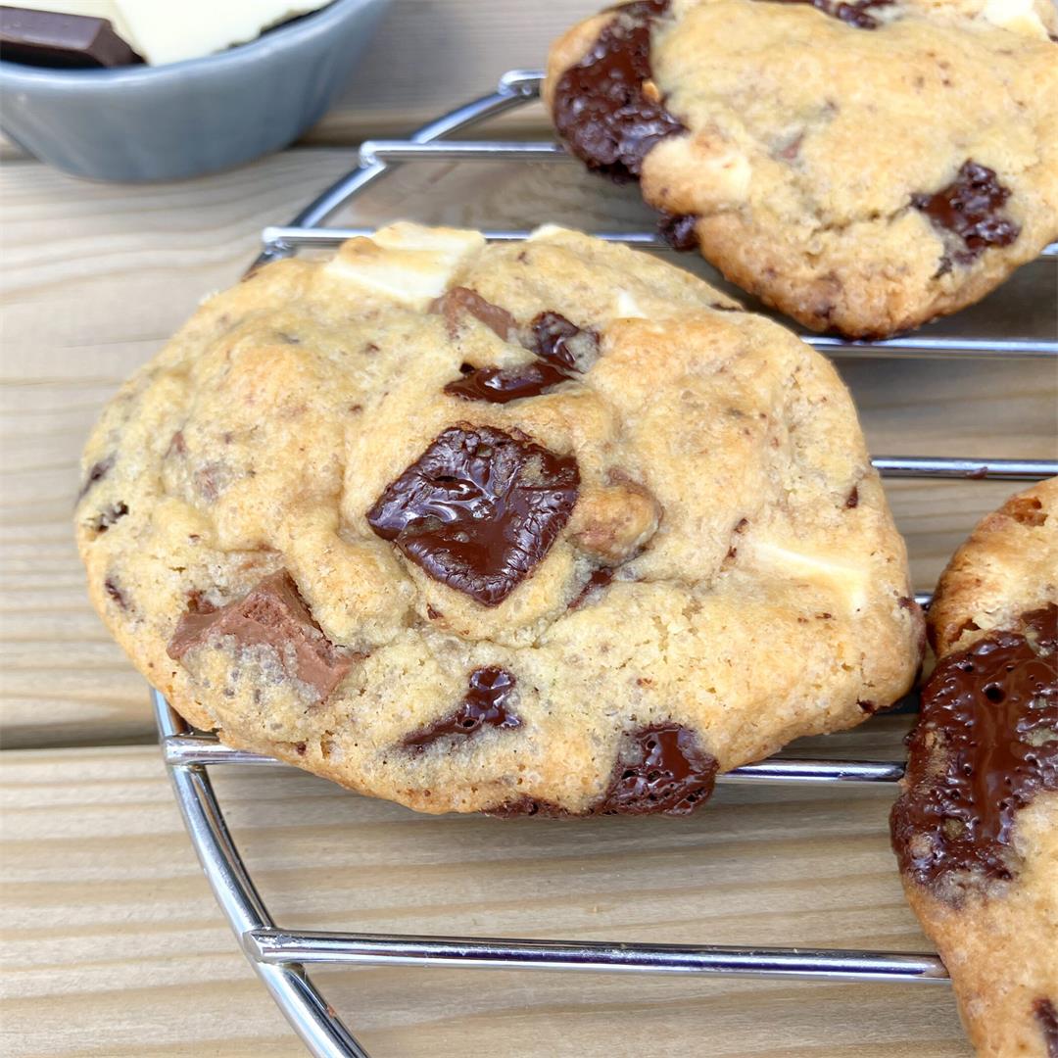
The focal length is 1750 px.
Along its longest axis, the white chocolate chunk at <405, 261> measures 19 mm.
Tip to tip, the cookie on cooling rack at <497, 529> measures about 88 mm.
To fit around the milk chocolate chunk at <479, 510>, the fingers should spread 19 mm.
